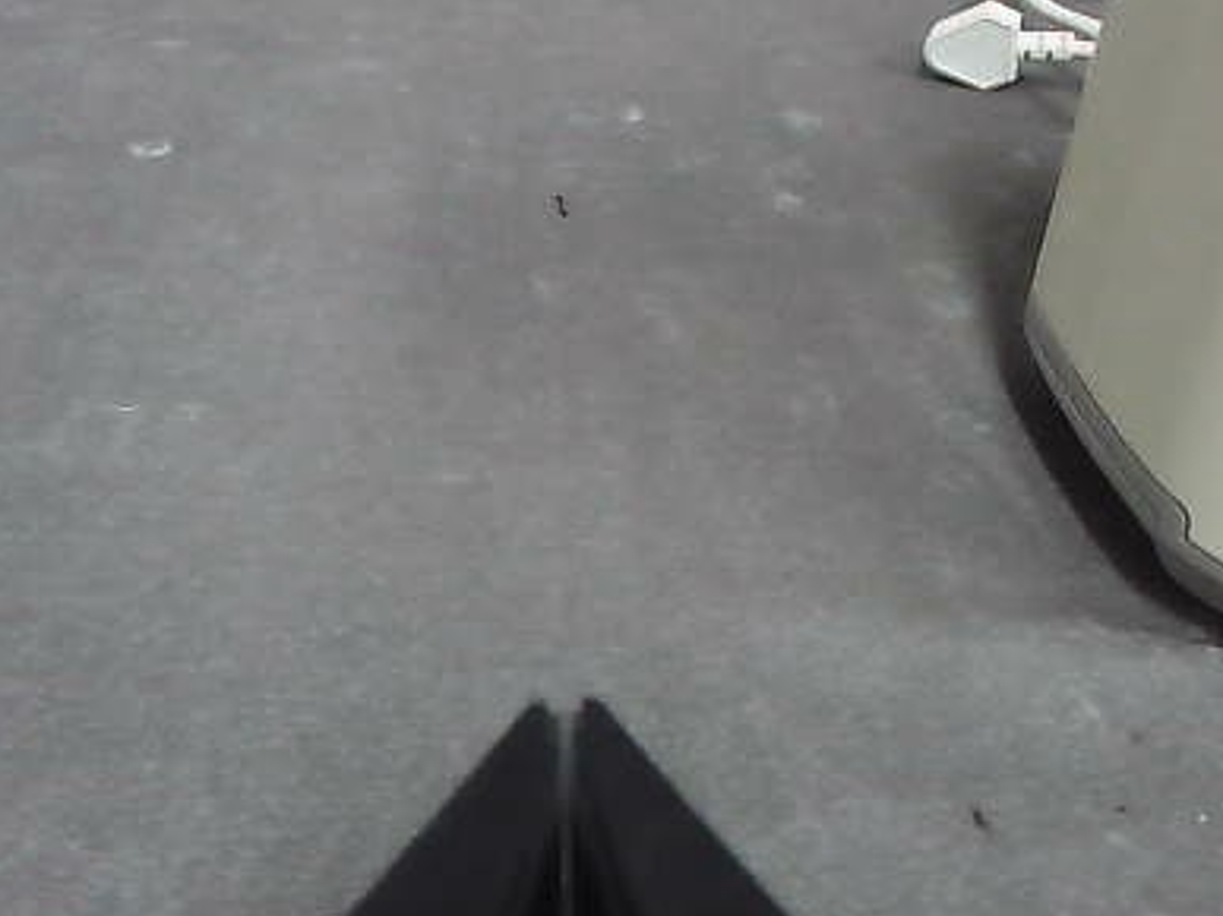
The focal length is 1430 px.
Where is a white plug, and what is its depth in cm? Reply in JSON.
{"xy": [981, 45], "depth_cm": 58.5}
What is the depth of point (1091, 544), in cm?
34.0
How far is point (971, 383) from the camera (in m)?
0.398
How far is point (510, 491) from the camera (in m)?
0.347
